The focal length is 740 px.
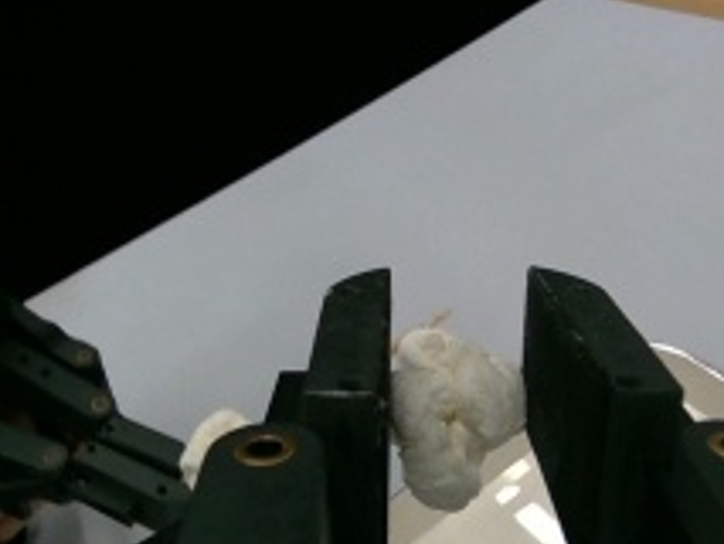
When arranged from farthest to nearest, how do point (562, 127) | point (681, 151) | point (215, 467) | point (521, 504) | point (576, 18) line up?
point (576, 18), point (562, 127), point (681, 151), point (521, 504), point (215, 467)

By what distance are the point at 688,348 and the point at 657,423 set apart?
9.09 inches

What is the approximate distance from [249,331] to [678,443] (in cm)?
34.2

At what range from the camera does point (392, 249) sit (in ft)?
1.33

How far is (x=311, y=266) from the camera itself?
1.388ft

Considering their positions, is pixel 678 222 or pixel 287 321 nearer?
pixel 678 222

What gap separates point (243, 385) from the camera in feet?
1.20

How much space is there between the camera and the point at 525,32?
1.868 ft

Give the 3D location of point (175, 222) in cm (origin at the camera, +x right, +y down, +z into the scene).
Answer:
(-13.3, -3.5, 53.6)

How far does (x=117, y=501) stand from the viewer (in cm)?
23.0

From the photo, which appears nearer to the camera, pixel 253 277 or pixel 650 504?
pixel 650 504

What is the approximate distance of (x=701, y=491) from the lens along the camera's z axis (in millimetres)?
61

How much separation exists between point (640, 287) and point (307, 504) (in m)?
0.28

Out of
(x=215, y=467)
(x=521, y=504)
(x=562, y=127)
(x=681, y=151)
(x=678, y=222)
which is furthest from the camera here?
(x=562, y=127)

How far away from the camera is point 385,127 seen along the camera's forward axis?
529 millimetres

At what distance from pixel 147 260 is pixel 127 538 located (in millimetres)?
232

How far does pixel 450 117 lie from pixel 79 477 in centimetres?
35.2

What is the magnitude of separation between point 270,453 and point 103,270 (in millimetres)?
482

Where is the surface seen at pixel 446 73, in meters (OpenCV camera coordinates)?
(0.066, -0.151, 0.562)

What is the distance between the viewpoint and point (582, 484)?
7.8cm

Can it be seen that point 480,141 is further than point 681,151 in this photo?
Yes

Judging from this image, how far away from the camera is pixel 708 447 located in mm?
65

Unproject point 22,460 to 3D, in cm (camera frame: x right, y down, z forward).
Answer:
(-9.8, 5.5, 21.8)
